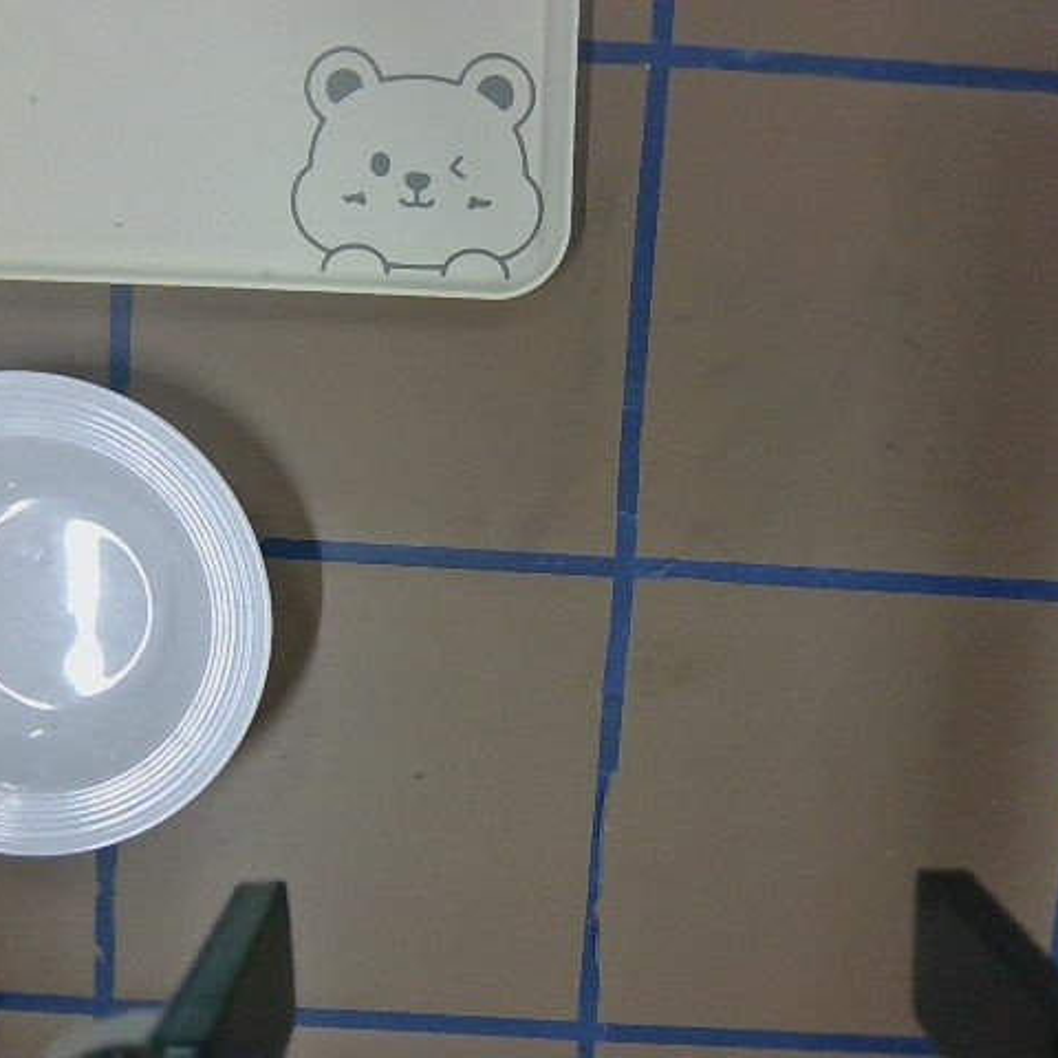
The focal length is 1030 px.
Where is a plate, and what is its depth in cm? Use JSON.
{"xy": [42, 596], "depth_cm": 48.8}
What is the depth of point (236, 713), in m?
0.477
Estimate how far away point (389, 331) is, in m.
0.482
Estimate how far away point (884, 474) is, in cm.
49.4
